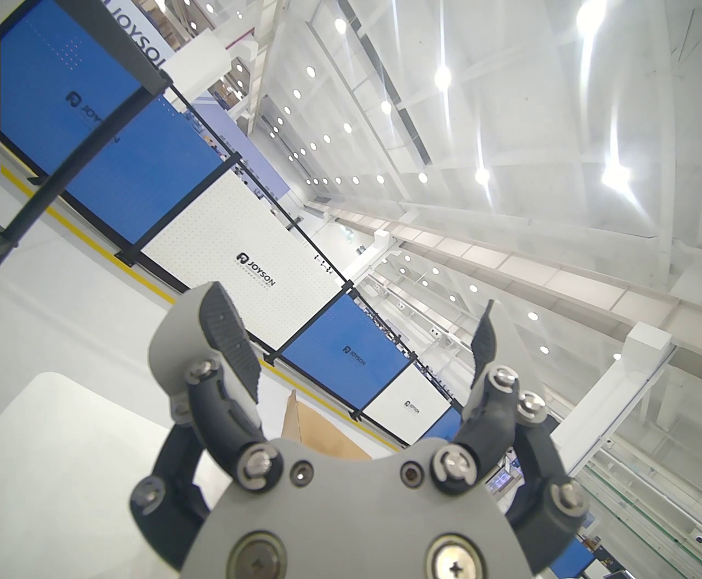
1. Can you tell how far pixel x=109, y=345 is from the camera, in metres? Round it.
1.3 m
2. Can you tell how far pixel x=350, y=332 is from the camera, in metres? Round it.
3.0 m
3. Can you tell how far pixel x=275, y=396 is from the camera, in metres? Round it.
2.3 m
4. Can you tell how far pixel x=592, y=170 is from the camera, in metres? Round it.
5.8 m
5. Can you tell how far pixel x=121, y=142 is from the camera, in metres? Round it.
1.7 m
